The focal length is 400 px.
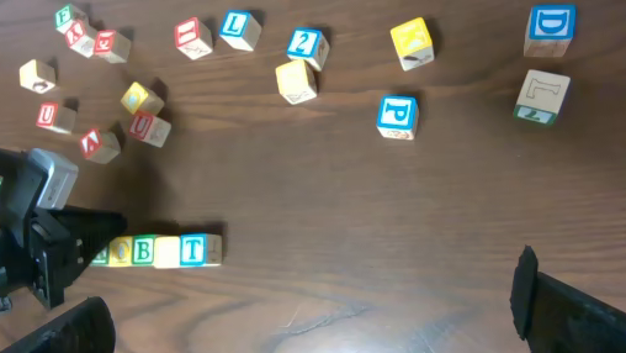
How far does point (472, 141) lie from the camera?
349 millimetres

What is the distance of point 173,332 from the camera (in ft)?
1.333

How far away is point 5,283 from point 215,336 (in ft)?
0.606

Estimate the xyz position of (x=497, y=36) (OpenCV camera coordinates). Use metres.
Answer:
(0.166, -0.126, 0.360)

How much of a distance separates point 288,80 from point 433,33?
0.473 feet

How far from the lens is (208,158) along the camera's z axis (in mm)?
435

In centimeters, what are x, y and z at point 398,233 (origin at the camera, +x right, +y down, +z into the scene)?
(7.5, 5.0, 35.3)

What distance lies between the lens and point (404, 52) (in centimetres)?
35.5

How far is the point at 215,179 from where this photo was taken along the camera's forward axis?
427 millimetres

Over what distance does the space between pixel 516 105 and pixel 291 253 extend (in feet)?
0.762

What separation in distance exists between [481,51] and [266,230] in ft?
0.854

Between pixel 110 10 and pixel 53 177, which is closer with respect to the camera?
pixel 53 177

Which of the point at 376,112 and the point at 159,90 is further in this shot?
the point at 159,90

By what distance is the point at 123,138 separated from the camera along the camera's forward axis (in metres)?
0.483

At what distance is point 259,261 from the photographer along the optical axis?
39.1 cm

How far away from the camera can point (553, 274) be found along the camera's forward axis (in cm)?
30.9

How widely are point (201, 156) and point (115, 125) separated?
5.58 inches

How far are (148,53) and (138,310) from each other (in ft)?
1.015

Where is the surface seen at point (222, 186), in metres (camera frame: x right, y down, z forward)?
(-0.096, 0.011, 0.422)

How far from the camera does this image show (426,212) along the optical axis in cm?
34.9

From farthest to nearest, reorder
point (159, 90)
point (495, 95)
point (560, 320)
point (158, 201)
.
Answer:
point (159, 90) > point (158, 201) > point (495, 95) > point (560, 320)

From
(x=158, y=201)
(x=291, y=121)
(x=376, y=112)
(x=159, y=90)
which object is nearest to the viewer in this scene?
(x=376, y=112)

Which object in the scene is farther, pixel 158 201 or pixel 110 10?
pixel 110 10
